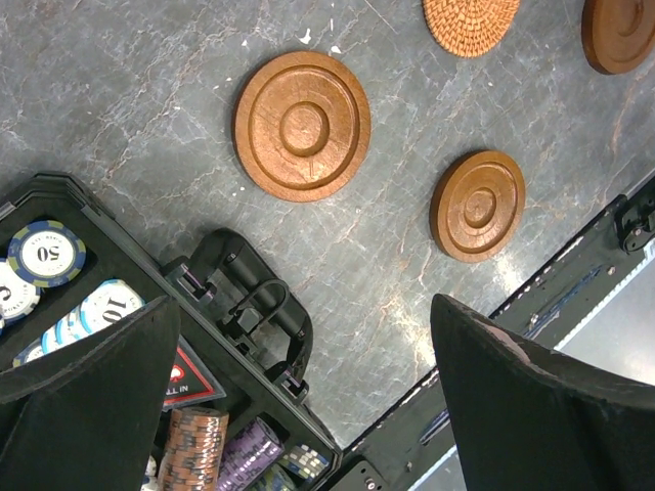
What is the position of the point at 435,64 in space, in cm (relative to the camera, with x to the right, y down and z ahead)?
(9.0, -15.1, 37.3)

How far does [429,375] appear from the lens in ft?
1.605

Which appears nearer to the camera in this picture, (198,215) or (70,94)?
(70,94)

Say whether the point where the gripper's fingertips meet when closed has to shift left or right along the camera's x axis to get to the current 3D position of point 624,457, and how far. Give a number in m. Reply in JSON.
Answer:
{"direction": "right", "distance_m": 0.048}

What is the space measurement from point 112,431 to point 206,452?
8.89 inches

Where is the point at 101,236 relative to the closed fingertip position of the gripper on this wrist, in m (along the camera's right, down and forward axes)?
(-0.121, -0.024, 0.099)

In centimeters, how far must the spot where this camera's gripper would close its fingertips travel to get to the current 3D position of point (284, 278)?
22.4

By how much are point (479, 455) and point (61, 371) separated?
0.095 m

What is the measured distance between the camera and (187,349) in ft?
0.979

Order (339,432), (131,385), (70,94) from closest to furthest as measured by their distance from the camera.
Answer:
1. (131,385)
2. (70,94)
3. (339,432)

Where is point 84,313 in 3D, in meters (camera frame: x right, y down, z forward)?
(-0.148, 0.041, 0.261)

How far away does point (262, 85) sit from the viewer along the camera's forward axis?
306 mm

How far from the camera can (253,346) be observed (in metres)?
0.316

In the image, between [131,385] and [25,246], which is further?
[25,246]

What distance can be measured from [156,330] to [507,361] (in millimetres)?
91

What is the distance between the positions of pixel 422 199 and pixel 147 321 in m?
0.328

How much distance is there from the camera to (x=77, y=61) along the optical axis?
0.261 m

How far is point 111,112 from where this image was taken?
0.277 meters

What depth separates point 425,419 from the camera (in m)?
0.503

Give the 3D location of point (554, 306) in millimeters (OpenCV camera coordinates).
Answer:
(274, 74, 545)

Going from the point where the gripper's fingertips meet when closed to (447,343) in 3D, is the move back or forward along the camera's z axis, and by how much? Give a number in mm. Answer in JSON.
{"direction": "back", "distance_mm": 20}

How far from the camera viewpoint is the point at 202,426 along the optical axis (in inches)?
11.57

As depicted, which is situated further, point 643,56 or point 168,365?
point 643,56

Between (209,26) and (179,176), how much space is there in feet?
0.334

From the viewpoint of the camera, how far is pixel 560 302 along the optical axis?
54.9 centimetres

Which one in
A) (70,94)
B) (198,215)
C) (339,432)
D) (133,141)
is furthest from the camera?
(339,432)

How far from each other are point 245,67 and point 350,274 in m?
0.194
